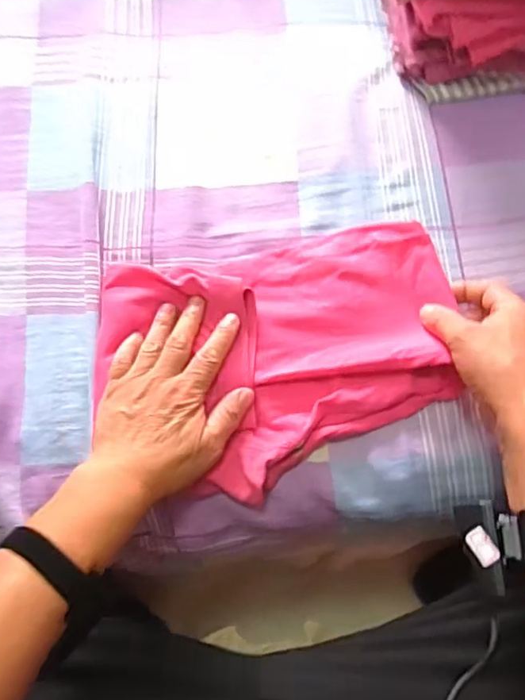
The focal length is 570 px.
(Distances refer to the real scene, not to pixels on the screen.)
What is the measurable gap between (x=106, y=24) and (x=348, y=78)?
30.9 cm

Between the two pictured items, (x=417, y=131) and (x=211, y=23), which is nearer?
(x=417, y=131)

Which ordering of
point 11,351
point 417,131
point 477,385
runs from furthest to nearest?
point 417,131 > point 11,351 > point 477,385

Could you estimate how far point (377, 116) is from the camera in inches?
24.30

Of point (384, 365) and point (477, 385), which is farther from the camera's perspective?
point (384, 365)

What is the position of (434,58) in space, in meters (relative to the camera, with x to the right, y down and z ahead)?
(0.184, -0.311, 0.608)

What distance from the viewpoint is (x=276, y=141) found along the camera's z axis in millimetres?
610

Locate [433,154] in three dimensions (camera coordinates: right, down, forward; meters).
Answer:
(0.180, -0.206, 0.601)

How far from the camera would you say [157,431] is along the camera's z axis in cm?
47.0

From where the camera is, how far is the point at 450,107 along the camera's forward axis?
0.63 meters

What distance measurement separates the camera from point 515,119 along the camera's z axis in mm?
626

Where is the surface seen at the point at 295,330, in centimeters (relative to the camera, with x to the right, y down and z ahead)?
(3.1, -1.9, 53.6)

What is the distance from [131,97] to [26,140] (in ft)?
0.42

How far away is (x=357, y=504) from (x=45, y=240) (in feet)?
1.34

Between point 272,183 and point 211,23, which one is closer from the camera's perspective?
point 272,183

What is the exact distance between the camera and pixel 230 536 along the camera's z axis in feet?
1.75

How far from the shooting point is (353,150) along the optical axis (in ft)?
1.96

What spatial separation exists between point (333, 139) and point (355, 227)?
4.34 inches

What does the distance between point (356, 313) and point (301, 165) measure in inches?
7.13

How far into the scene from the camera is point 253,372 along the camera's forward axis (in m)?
0.53

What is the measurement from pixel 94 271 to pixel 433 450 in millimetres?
367

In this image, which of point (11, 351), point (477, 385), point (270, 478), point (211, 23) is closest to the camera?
point (477, 385)

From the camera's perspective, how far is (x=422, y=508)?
512 millimetres
